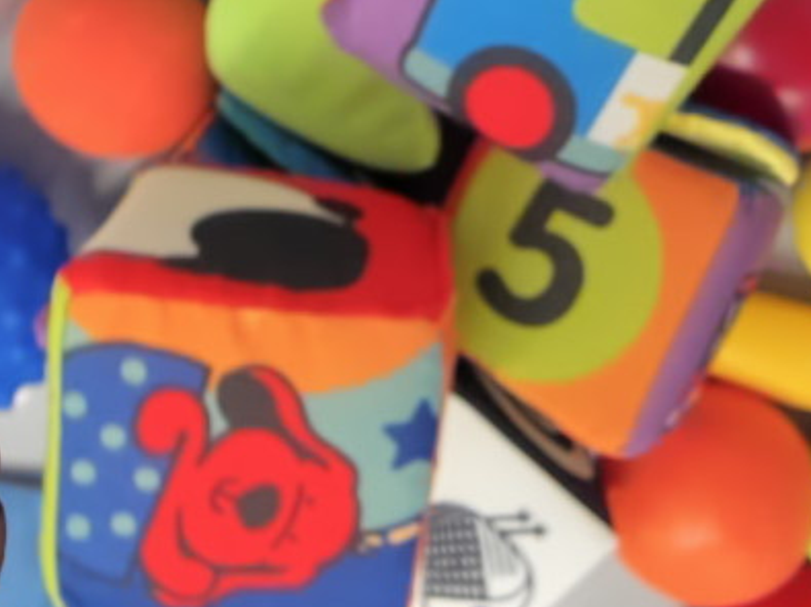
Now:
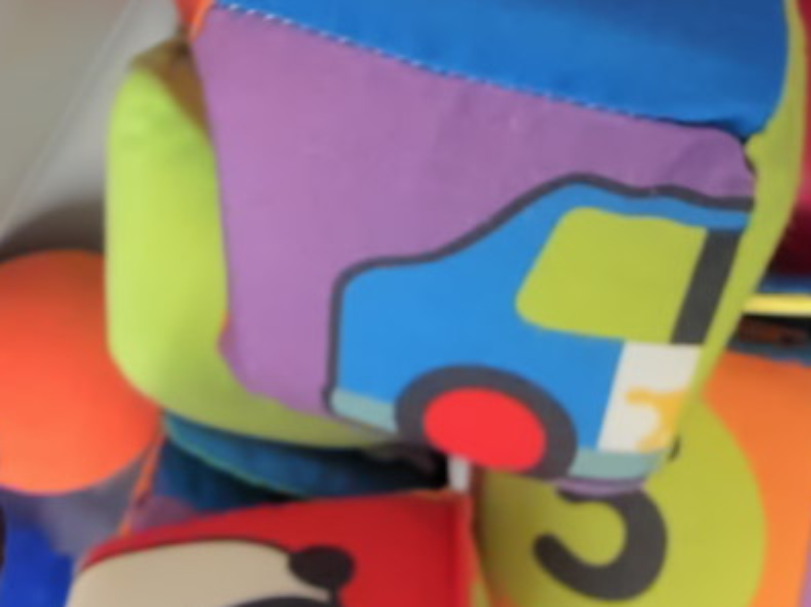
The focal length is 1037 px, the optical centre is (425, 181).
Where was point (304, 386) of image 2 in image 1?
[391, 41]
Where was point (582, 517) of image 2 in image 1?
[521, 259]
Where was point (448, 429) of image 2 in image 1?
[483, 103]
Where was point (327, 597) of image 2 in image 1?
[342, 222]
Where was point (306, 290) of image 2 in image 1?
out of view
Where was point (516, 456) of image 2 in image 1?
[525, 134]
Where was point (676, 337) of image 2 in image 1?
[674, 55]
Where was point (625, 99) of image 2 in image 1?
out of view
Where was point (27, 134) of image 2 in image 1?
out of view
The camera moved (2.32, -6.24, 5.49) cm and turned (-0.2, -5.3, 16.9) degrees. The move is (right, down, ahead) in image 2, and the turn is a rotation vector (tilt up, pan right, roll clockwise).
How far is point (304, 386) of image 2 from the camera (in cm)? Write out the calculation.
Match in image 1: (391, 41)
Lens distortion: small
With the camera's turn undone = (391, 41) rotated by (0.2, 5.3, -16.9) degrees = (446, 39)
Disparity in y = 39 - 386 = -347 px
Pixels from centre = 39 - 181 = -142 px
Depth = (focal length × move down - pixels from centre × move ahead) / disparity = (1037 × (-6.24) - (-142) × 5.49) / (-347) = (-6470.88 - (-779.58)) / (-347) = -5691.3 / (-347) = 16.4 cm
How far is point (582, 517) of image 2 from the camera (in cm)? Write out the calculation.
Match in image 1: (521, 259)
Lens distortion: small
With the camera's turn undone = (521, 259) rotated by (0.2, 5.3, -16.9) degrees = (636, 211)
Disparity in y = 211 - 517 = -306 px
Pixels from centre = 211 - 181 = 30 px
Depth = (focal length × move down - pixels from centre × move ahead) / disparity = (1037 × (-6.24) - 30 × 5.49) / (-306) = (-6470.88 - 164.7) / (-306) = -6635.58 / (-306) = 21.7 cm
